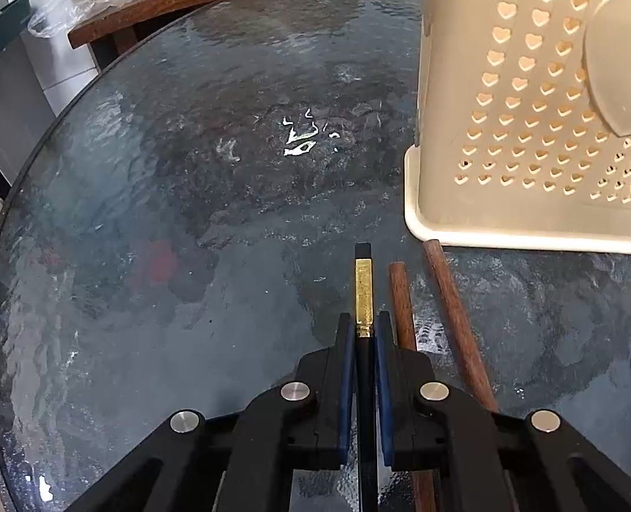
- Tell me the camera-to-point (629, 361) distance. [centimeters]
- ~10.5 cm
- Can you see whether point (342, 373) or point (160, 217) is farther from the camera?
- point (160, 217)
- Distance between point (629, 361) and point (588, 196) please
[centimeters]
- ~7.7 cm
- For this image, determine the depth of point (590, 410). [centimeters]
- ~10.0 cm
